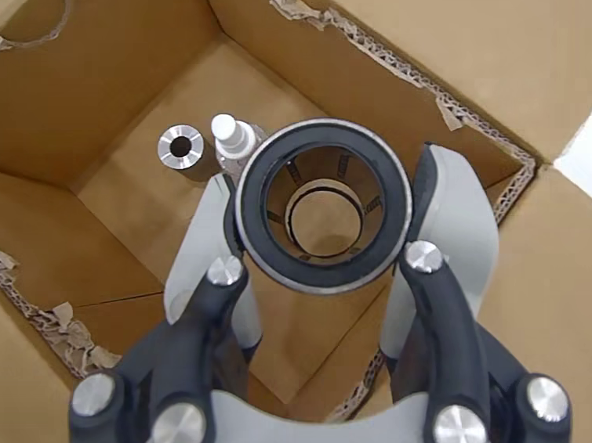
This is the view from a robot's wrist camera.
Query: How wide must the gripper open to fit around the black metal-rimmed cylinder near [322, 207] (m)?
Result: About 0.048 m
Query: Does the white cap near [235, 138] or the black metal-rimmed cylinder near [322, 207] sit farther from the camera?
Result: The black metal-rimmed cylinder
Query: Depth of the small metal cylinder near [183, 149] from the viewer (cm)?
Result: About 31.7 cm
